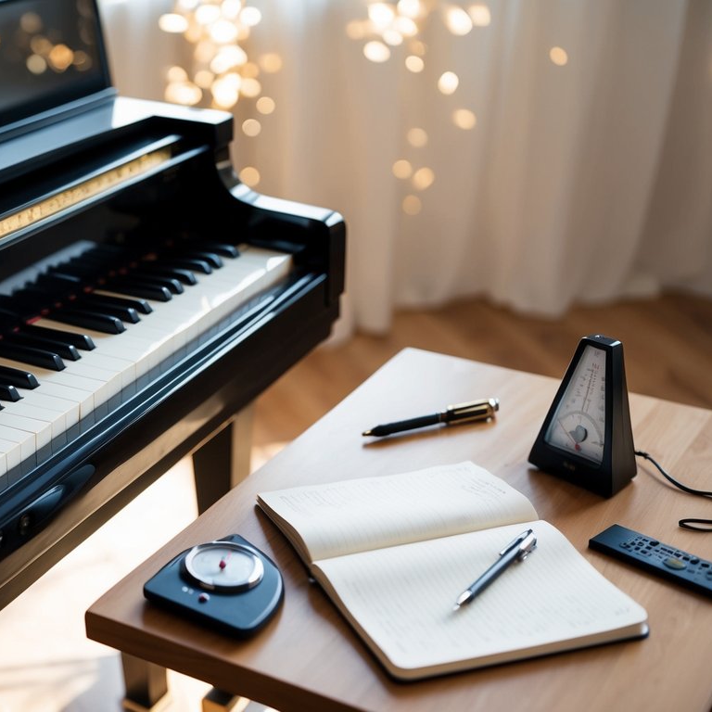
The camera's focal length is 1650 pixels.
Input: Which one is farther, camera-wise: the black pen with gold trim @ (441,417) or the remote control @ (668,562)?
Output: black pen with gold trim
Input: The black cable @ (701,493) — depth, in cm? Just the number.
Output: 109.3
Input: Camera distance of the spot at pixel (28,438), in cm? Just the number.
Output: 109.2
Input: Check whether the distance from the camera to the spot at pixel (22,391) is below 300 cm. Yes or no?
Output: Yes
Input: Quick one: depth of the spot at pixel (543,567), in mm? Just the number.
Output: 1015
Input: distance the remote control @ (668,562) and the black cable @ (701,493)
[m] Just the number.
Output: 0.097
